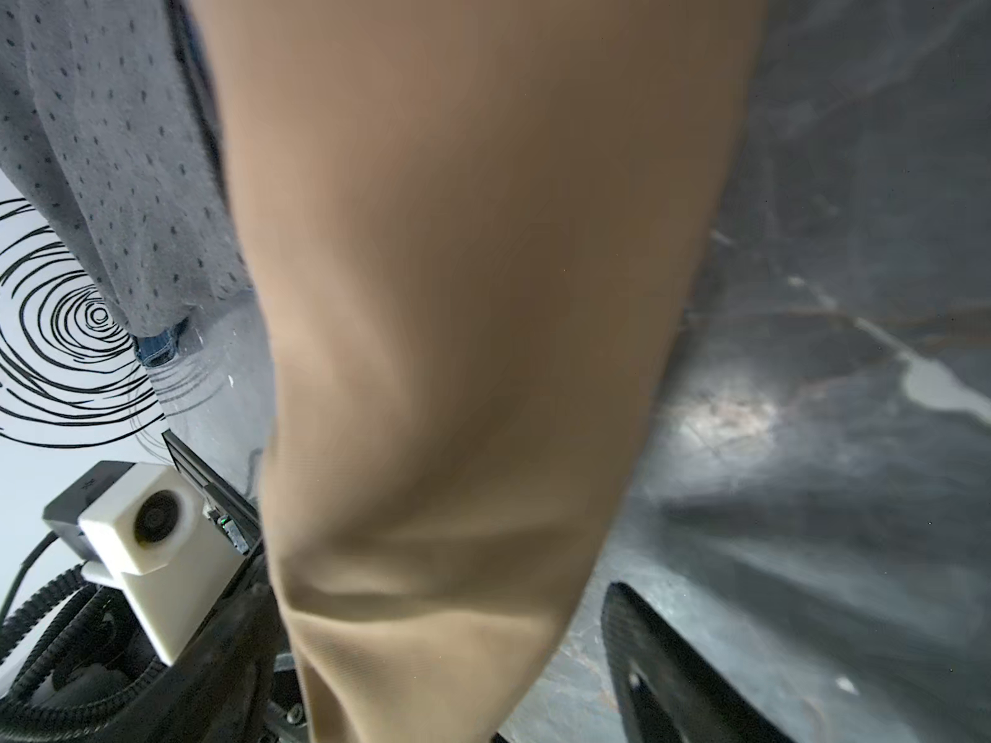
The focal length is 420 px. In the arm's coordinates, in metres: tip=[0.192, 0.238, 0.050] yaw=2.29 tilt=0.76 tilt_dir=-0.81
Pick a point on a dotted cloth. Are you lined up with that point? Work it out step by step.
Dotted cloth: pixel (101, 143)
Spot straight below the gripper: (540, 506)
Error right in the image ~ -0.280 m
Error up in the image ~ 0.083 m
Image right, in the arm's axes = (cos(yaw), sin(yaw)) = (cos(2.29), sin(2.29)) = (-0.659, 0.752)
Image up, in the arm's axes = (-sin(yaw), cos(yaw)) = (-0.752, -0.659)
Move = error right * image right + error up * image up = -0.280 * (-0.659, 0.752) + 0.083 * (-0.752, -0.659) = (0.122, -0.265) m
New position = tip + move = (0.192, 0.238) + (0.122, -0.265) = (0.314, -0.027) m
Distance to move = sqrt(0.122**2 + (-0.265)**2) = 0.292 m
Lined up (within 0.02 m)? 0.292 >= 0.02, so no
